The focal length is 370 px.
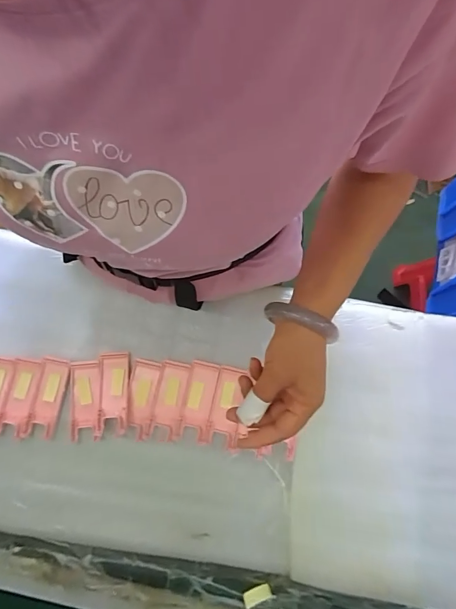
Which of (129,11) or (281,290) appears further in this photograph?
(281,290)

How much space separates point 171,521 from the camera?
1.624 feet

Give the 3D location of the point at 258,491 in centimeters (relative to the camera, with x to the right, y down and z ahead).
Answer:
(4.0, 24.1, 49.8)

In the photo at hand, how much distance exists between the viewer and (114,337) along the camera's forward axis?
528 mm

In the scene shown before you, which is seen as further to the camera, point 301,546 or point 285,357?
point 301,546

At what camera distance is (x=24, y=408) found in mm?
505

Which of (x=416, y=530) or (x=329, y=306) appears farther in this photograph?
(x=416, y=530)

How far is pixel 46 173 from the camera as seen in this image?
0.784 feet

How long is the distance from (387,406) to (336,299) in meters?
0.25

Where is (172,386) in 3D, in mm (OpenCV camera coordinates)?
(-75, 110, 516)

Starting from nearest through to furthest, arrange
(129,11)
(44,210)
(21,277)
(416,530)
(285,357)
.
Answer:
(129,11) < (44,210) < (285,357) < (416,530) < (21,277)

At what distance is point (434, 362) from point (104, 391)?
44.7cm

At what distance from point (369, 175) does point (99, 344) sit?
402 millimetres

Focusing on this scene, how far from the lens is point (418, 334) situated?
518mm

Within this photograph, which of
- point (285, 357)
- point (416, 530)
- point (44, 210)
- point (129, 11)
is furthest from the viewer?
point (416, 530)

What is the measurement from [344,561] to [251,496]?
0.432 feet

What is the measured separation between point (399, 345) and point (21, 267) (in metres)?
0.55

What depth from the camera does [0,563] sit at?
47.9 centimetres

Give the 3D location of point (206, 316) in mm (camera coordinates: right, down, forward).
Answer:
(-30, 15, 526)

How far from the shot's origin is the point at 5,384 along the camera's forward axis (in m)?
0.51

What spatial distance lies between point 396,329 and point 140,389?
361 mm

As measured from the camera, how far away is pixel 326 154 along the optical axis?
0.22 meters

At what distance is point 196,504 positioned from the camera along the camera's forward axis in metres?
0.50
